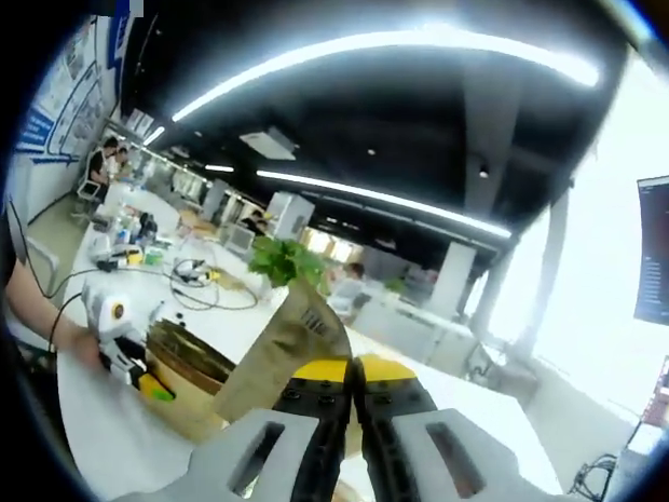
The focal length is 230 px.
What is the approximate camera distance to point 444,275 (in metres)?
4.972

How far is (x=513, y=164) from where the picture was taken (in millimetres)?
2009

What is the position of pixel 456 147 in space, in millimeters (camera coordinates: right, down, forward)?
(1496, -1299, 2343)

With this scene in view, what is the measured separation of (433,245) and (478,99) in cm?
410.5

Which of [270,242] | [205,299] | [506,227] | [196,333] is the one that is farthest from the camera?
[506,227]

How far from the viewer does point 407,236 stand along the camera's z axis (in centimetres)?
534.5

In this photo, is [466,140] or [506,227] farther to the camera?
[506,227]

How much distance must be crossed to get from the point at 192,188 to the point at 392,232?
17.676 ft

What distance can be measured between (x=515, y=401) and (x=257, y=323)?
1.209 metres

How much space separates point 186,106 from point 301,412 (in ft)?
17.176

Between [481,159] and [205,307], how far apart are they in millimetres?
2938

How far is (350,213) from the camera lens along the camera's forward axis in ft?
18.315

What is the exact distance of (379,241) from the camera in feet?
17.747

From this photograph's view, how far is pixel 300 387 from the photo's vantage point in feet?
0.267

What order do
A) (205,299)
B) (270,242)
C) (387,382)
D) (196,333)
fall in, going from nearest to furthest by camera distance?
1. (387,382)
2. (196,333)
3. (205,299)
4. (270,242)

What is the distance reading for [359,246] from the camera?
5419 mm

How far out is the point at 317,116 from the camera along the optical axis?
290.4 centimetres

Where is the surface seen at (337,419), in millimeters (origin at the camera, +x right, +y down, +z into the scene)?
(0, 56, 61)

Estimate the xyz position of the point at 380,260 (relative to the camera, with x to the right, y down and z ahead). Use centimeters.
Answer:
(108.5, 22.9, 535.8)

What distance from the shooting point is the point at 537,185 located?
2.000 meters

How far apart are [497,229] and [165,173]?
789.7 cm

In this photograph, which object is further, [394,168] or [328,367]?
[394,168]

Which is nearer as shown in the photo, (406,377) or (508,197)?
(406,377)
